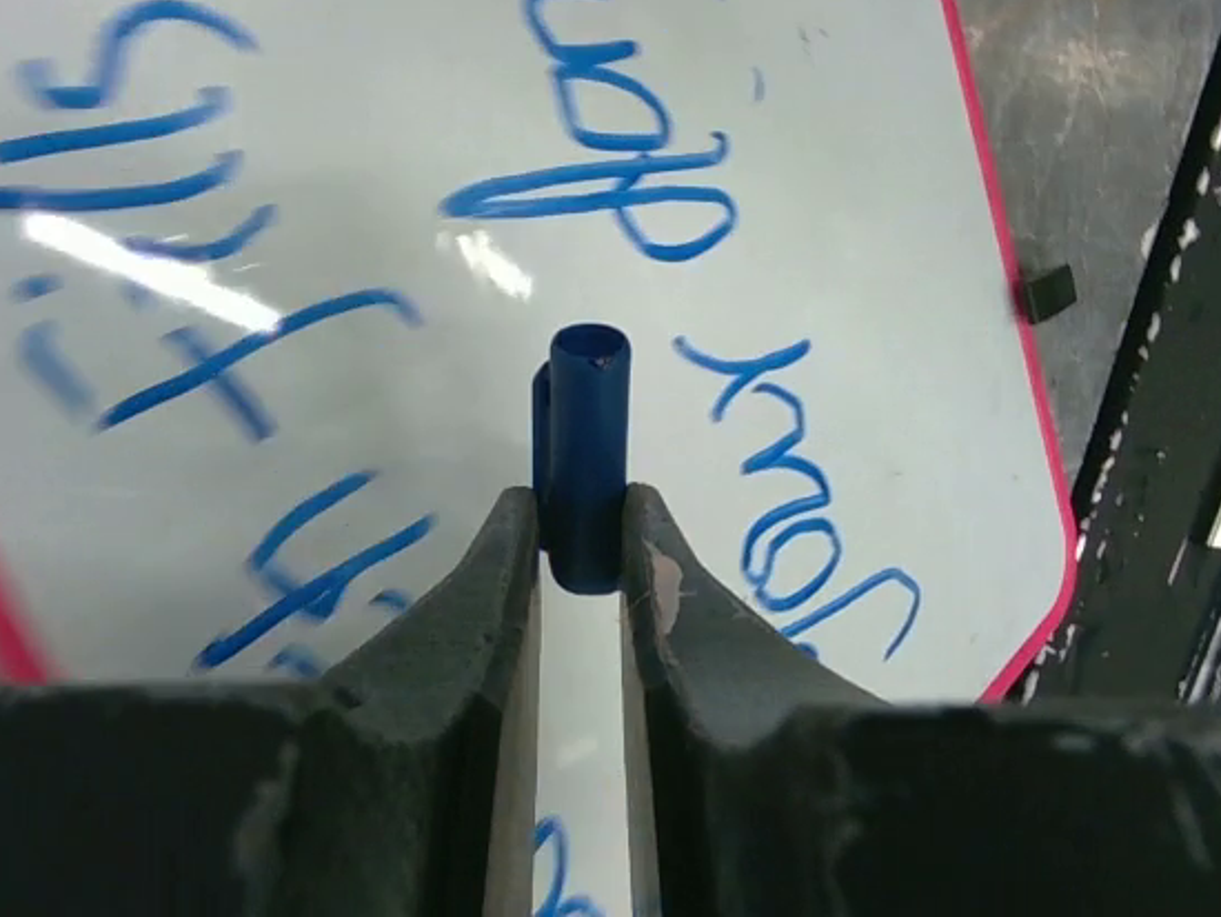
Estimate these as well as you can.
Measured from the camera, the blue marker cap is 13 centimeters away.
